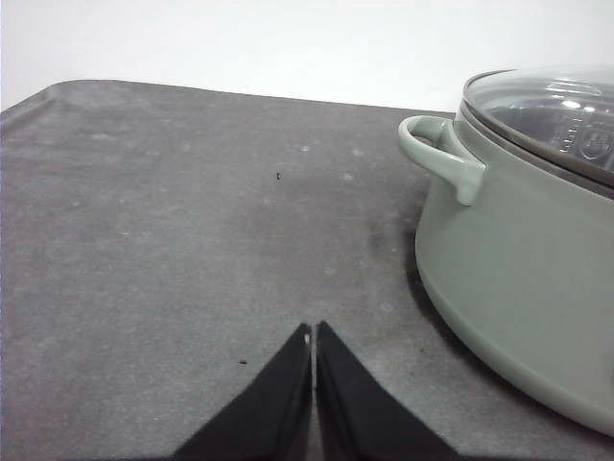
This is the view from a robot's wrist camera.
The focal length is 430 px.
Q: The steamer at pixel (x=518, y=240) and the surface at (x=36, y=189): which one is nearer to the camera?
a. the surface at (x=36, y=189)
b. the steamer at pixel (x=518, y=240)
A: b.
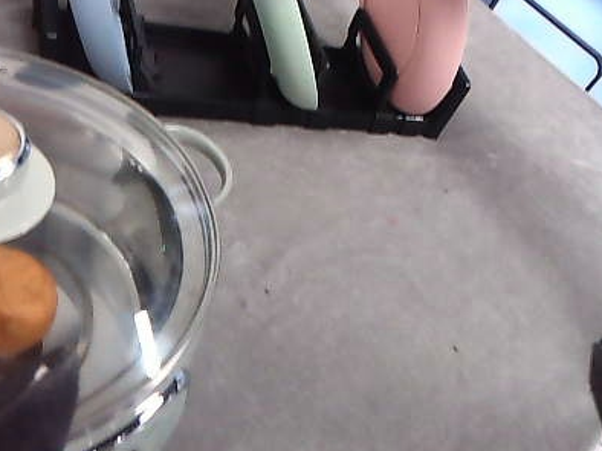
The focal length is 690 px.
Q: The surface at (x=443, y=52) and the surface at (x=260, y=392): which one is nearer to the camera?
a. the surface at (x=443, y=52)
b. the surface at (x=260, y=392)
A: b.
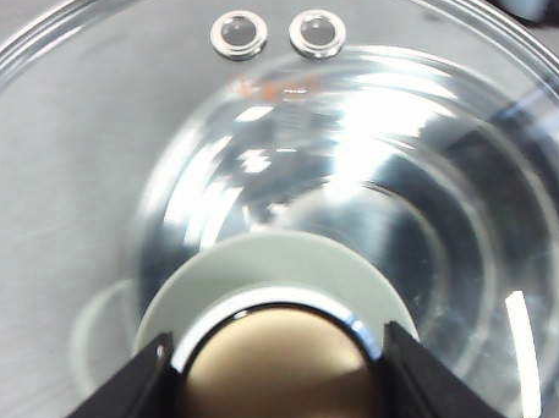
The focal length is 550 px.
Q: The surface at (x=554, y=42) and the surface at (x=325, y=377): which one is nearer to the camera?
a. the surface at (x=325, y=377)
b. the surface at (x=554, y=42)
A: a.
